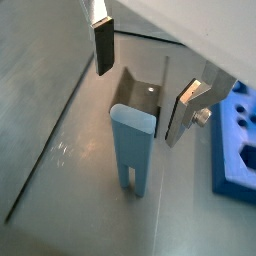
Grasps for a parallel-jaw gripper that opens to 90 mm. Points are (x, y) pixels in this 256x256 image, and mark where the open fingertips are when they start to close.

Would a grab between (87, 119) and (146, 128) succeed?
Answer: No

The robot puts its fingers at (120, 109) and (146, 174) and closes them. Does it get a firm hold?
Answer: Yes

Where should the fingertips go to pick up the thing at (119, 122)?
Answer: [[107, 125], [159, 152]]

